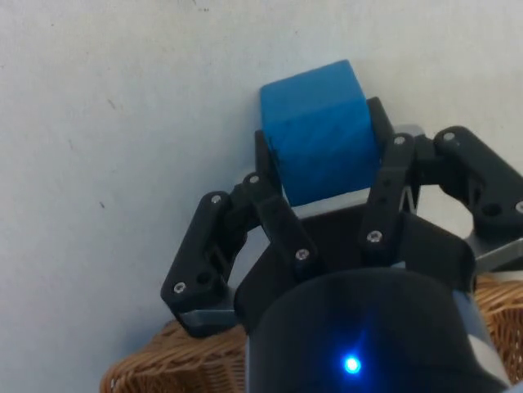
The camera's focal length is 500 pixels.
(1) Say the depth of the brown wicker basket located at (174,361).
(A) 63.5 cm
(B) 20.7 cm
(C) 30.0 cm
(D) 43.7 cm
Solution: (C)
